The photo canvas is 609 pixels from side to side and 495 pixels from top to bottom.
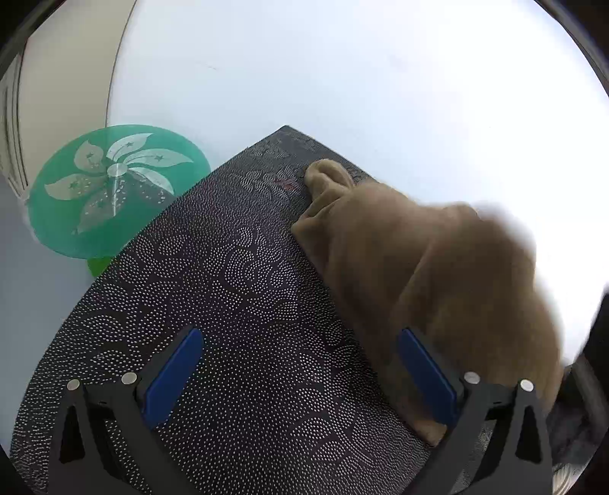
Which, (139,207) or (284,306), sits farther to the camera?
(139,207)

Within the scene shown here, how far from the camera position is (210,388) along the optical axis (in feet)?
0.410

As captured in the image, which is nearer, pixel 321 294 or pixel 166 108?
pixel 321 294

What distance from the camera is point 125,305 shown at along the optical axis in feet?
0.408

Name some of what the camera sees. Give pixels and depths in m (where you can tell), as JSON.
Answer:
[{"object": "dark patterned tablecloth", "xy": [228, 297], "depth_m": 0.174}, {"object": "white flower emblem", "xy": [114, 190], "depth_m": 0.357}, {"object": "brown fleece garment", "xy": [419, 274]}]

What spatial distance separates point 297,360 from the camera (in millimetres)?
169

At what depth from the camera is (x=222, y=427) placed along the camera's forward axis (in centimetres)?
11.2

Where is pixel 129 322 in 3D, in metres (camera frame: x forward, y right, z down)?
(0.120, -0.113, 0.042)

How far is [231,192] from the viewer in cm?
25.1

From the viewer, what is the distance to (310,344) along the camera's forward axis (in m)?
0.184

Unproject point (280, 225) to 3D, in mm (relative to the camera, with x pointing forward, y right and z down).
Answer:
(259, -21, -38)

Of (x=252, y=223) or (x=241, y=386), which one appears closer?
(x=241, y=386)

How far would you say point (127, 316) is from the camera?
0.122 metres

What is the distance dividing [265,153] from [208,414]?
0.361 m

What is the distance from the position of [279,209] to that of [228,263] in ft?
0.361

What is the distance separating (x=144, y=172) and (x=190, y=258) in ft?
1.337

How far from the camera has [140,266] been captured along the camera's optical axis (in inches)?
5.81

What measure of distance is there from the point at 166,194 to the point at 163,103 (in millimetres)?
343
